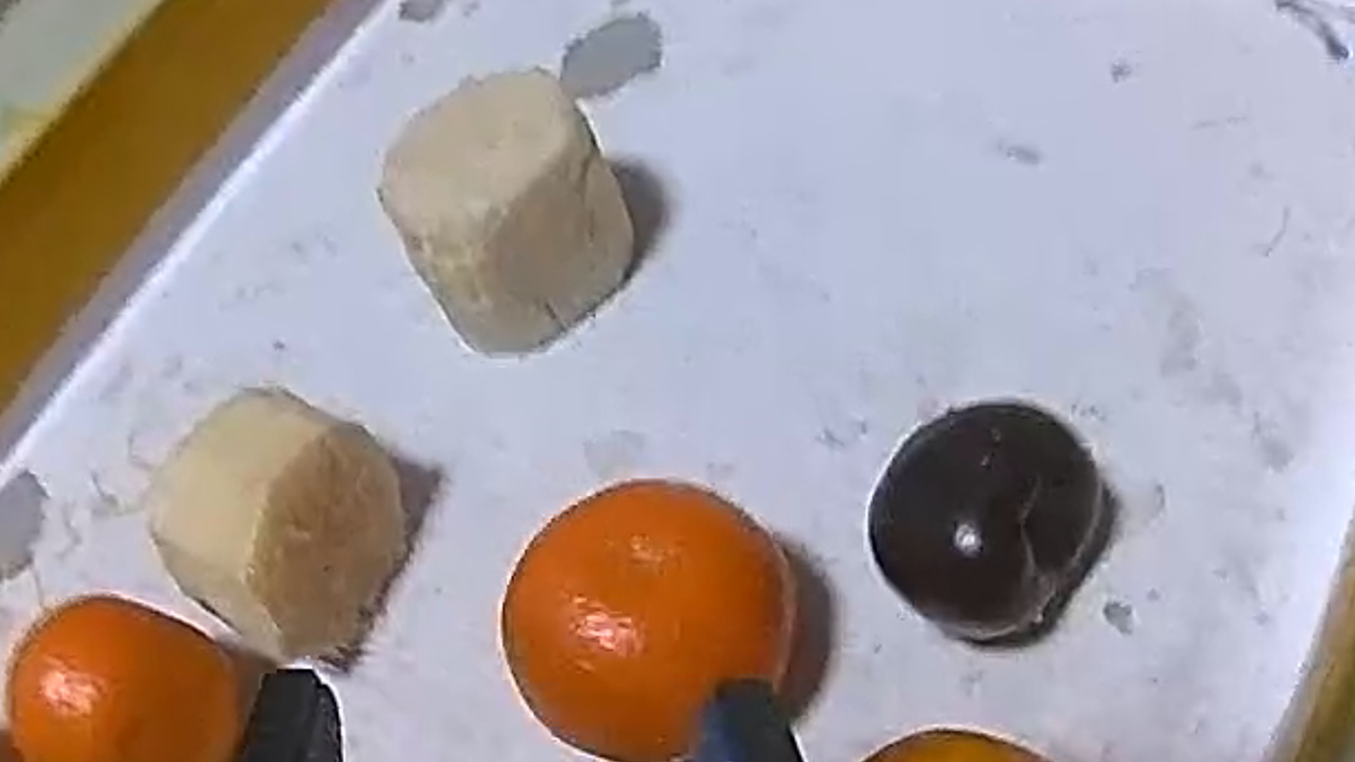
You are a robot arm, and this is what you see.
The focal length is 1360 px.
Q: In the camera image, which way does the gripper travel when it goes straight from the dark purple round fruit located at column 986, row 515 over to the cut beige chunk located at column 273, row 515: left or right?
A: left
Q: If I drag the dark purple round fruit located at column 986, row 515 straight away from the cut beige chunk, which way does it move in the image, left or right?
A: right
